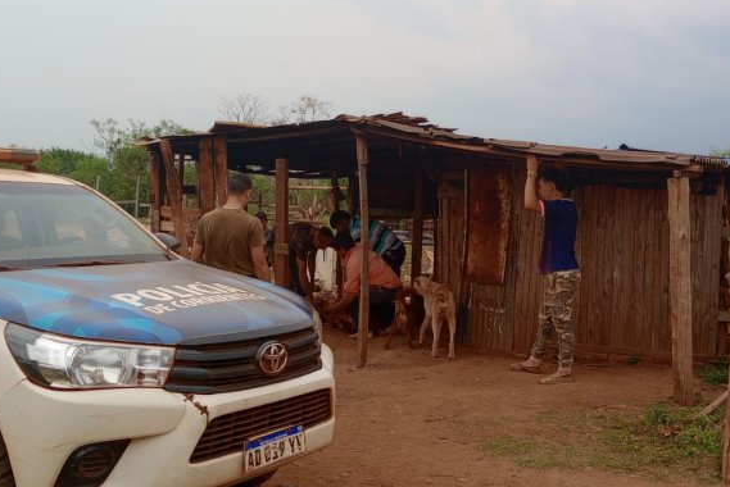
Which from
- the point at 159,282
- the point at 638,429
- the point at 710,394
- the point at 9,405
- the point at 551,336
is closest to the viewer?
the point at 9,405

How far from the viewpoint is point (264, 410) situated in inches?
124

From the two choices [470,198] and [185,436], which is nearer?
[185,436]

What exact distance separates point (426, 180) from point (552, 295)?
13.9 ft

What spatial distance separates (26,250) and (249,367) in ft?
4.86

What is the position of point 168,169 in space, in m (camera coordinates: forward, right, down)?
(10.51, -2.88, -1.08)

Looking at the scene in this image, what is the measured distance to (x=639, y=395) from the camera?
6.78 m

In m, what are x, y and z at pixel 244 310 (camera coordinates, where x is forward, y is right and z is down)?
(3.26, -0.55, 0.31)

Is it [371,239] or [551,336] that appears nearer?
[551,336]

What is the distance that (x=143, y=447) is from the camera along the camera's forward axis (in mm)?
2761

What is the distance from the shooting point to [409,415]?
6247 mm

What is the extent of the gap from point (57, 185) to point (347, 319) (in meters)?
6.31

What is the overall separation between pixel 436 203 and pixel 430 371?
3.68m

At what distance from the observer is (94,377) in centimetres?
275

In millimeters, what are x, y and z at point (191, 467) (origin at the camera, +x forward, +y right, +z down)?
(2853, -689, 891)

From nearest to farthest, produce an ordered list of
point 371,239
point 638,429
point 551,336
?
point 638,429
point 551,336
point 371,239

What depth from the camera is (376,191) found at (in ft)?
38.1

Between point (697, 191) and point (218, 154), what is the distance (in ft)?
20.2

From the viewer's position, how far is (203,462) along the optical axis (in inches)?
114

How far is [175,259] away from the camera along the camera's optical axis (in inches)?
167

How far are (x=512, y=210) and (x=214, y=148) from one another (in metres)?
4.29

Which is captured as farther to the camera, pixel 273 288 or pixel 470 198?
pixel 470 198

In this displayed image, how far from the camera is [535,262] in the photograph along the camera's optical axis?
27.8 ft
